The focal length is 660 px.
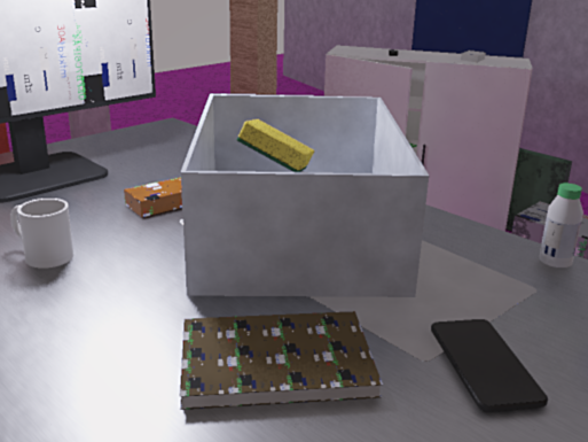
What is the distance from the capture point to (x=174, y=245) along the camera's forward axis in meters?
0.99

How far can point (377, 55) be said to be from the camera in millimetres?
2632

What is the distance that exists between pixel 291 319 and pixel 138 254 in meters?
0.29

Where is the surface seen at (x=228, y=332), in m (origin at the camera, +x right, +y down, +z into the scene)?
(-0.075, 0.127, 0.754)

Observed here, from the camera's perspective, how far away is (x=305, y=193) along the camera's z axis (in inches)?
31.61

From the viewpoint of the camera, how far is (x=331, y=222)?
82.0 cm

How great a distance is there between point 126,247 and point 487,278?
52.5 cm

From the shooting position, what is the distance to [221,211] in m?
0.81

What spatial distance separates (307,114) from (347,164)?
0.12 metres

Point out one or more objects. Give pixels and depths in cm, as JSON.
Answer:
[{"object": "book", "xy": [275, 361], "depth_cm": 70.7}, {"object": "box", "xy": [155, 198], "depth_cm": 108.2}, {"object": "sponge", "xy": [275, 145], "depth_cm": 101.2}]

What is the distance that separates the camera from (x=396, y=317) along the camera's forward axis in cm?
82.2

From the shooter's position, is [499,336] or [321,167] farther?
[321,167]

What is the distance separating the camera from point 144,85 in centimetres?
132.8

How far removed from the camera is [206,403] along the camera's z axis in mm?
660

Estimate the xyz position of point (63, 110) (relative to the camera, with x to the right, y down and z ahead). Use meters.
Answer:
(-0.429, -0.205, 1.225)

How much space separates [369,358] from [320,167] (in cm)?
55.3
